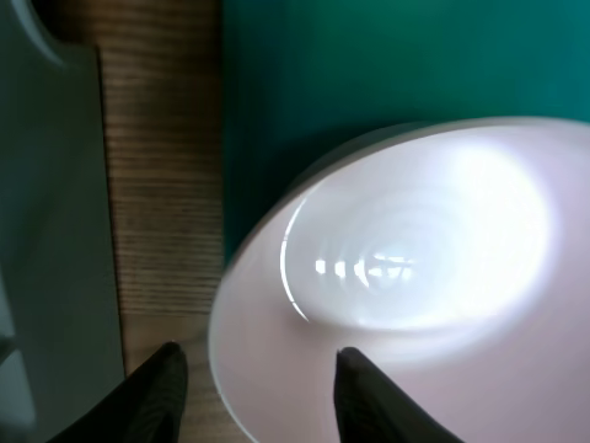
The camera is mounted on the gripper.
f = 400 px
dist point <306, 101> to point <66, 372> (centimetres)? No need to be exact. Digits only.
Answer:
11
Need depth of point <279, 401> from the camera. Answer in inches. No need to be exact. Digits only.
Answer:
5
